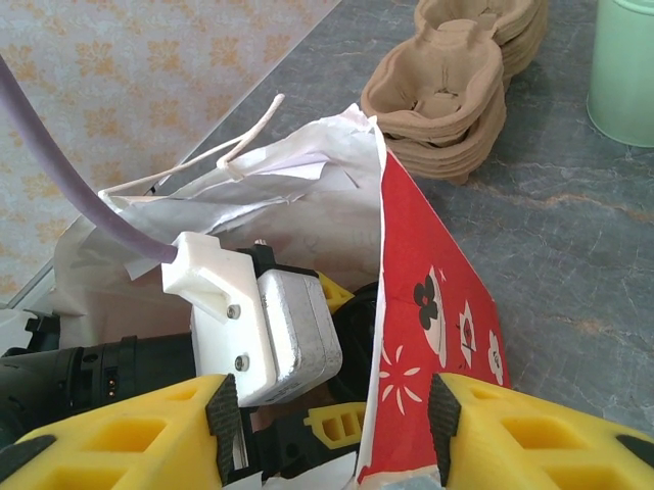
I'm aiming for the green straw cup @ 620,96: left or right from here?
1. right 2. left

1

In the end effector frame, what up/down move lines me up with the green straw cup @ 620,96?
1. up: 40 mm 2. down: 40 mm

1

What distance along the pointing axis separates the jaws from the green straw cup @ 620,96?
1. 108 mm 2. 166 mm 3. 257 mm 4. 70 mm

3

